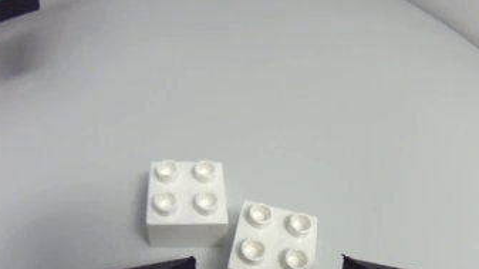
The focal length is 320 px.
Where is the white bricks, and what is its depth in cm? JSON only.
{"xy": [185, 204], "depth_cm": 12.4}
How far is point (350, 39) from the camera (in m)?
0.320
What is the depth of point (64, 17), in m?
0.245
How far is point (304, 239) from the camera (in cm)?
12.6
